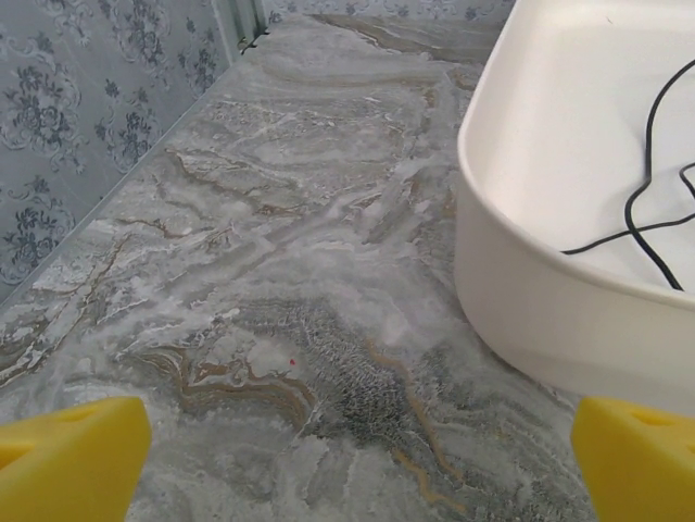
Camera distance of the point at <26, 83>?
25.7 cm
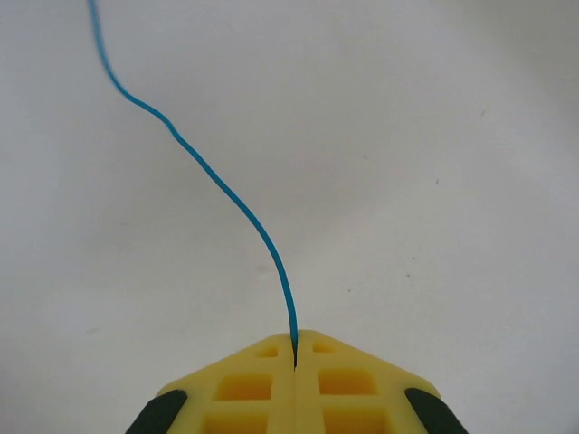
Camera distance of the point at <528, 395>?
13.4 cm
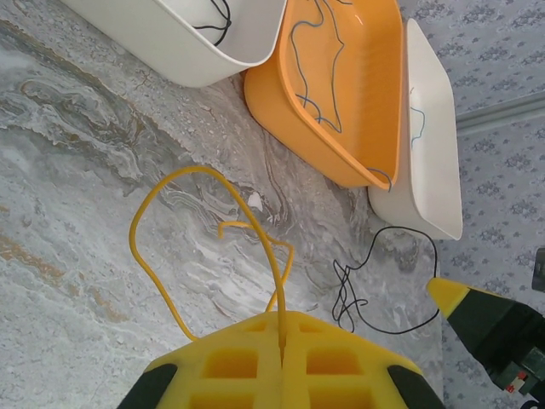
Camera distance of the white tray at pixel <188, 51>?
23.4 cm
